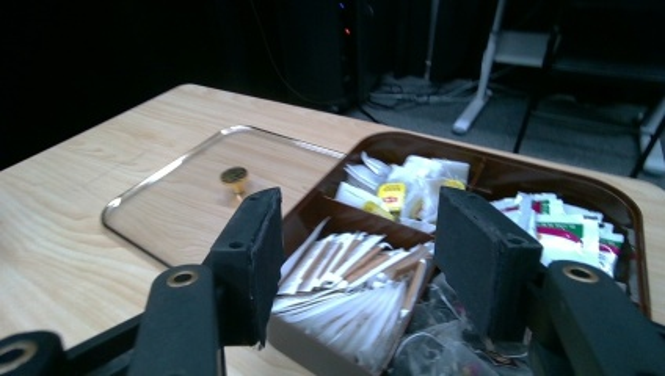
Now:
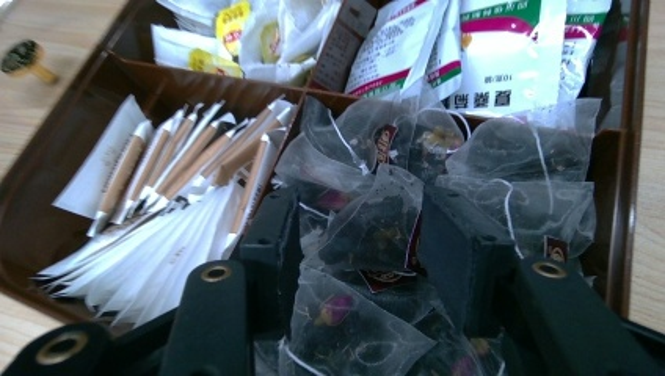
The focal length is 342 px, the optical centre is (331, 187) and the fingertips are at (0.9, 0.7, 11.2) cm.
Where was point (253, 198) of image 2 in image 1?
[417, 292]
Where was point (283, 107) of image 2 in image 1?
[433, 246]
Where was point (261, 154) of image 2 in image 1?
[420, 269]
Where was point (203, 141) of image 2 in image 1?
[372, 254]
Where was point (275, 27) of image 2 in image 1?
[421, 202]
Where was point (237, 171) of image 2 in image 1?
[403, 275]
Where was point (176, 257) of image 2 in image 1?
[363, 318]
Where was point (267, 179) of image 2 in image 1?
[425, 283]
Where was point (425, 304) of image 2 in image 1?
out of view
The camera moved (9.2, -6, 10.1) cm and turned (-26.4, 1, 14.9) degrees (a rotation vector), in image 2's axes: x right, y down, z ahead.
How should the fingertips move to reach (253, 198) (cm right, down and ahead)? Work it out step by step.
Match in image 1: (417, 292)
Lens distortion: small
Corrected for the turn = (417, 292) rotated by (26.4, -1, -14.9) degrees = (412, 108)
Shift in x = 412 - 253 = 159 px
Pixels from centre = 412 - 331 = 81 px
Depth = (focal length · move right - pixels from centre · move ahead) / shift = (342 · 9.2 - 81 · 10.1) / 159 = (3146.4 - 818.1) / 159 = 2328.3 / 159 = 14.6 cm
Right of the camera = (x - centre x) · depth / focal length = (253 - 331) · 14.6 / 342 = -3.3 cm
Down from the camera = (y - centre y) · depth / focal length = (198 - 187) · 14.6 / 342 = 0.5 cm
Offset = (right, down, depth) - fingertips = (-3.3, 0.5, 14.6) - (0.9, 0.7, 11.2) = (-4.2, -0.2, 3.4) cm
If I closed now, would that point be between the fingertips? no
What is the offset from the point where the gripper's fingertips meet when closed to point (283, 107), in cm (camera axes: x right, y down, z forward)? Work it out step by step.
Match in image 1: (433, 246)
Lens distortion: small
Corrected for the turn = (433, 246) rotated by (26.4, -1, -14.9) degrees = (422, 57)
Shift in x = 422 - 283 = 139 px
Pixels from centre = 422 - 331 = 91 px
Depth = (focal length · move right - pixels from centre · move ahead) / shift = (342 · 9.2 - 91 · 10.1) / 139 = (3146.4 - 919.1) / 139 = 2227.3 / 139 = 16.0 cm
Right of the camera = (x - centre x) · depth / focal length = (283 - 331) · 16.0 / 342 = -2.2 cm
Down from the camera = (y - centre y) · depth / focal length = (107 - 187) · 16.0 / 342 = -3.7 cm
Offset = (right, down, depth) - fingertips = (-2.2, -3.7, 16.0) - (0.9, 0.7, 11.2) = (-3.1, -4.4, 4.8) cm
If I closed now, would that point be between the fingertips? no
